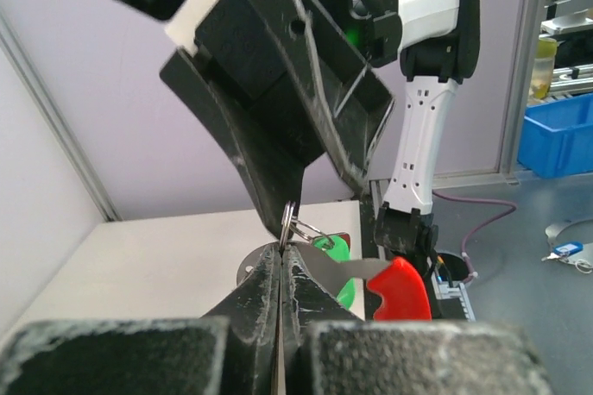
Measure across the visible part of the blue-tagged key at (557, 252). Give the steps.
Actual span ≈ 6.5 cm
Endpoints: (544, 257), (582, 244)
Apparent span = √((582 - 544)² + (257 - 244)²) = 40 px
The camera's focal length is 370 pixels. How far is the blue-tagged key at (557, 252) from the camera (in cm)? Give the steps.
Depth = focal length · actual span / apparent span = 370 · 6.5 / 40 = 60.1 cm
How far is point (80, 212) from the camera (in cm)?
96.1
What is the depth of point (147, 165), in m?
0.952
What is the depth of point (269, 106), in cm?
20.8
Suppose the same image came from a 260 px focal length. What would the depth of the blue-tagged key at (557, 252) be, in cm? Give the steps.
Depth = focal length · actual span / apparent span = 260 · 6.5 / 40 = 42.2 cm
